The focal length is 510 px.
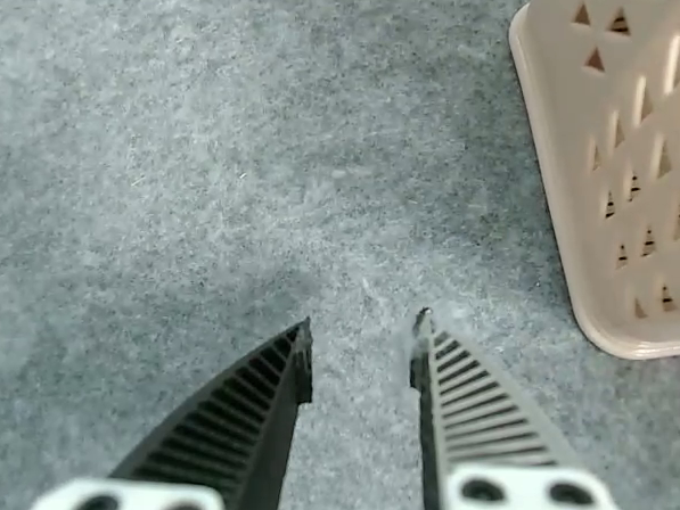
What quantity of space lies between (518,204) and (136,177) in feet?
0.487

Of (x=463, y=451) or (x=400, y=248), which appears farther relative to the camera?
(x=400, y=248)

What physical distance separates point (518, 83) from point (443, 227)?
67mm

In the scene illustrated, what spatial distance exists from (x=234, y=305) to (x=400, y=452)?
0.078 m

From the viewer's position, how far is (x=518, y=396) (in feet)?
0.309

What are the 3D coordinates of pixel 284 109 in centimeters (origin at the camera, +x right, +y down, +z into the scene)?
(-2.3, -5.9, 20.8)

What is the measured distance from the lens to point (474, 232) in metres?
0.190

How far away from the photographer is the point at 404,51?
0.692ft

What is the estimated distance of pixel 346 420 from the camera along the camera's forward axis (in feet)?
0.579

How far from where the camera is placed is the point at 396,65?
0.688 feet

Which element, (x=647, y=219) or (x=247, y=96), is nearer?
(x=647, y=219)

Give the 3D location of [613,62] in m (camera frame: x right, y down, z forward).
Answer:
(0.074, -0.052, 0.140)

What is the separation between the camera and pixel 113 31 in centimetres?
22.3

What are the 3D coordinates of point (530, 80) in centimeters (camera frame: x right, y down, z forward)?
(7.1, -6.5, 19.2)

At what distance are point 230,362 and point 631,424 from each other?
137mm

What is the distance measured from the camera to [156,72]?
217mm

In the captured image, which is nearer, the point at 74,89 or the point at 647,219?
the point at 647,219

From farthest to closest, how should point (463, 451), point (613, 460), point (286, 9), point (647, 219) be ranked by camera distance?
point (286, 9)
point (613, 460)
point (647, 219)
point (463, 451)

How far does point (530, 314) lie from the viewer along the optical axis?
181mm

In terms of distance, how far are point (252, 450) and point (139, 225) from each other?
0.133 m

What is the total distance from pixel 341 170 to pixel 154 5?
114 millimetres

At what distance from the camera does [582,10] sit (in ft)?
0.504

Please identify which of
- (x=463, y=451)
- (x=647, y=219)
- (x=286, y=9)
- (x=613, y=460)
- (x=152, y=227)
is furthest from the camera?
(x=286, y=9)
